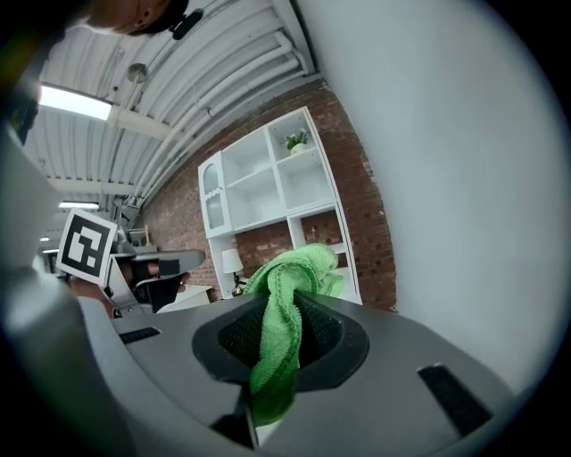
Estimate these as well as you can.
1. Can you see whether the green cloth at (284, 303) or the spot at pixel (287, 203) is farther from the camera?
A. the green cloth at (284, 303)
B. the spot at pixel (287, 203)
B.
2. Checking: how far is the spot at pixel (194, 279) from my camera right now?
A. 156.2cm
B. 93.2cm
A.
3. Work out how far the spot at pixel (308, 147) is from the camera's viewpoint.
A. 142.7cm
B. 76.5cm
B.
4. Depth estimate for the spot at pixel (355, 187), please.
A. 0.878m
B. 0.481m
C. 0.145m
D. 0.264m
A.
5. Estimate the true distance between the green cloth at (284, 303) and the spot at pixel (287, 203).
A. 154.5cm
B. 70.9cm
B.
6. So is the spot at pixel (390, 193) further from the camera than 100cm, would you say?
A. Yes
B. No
B.
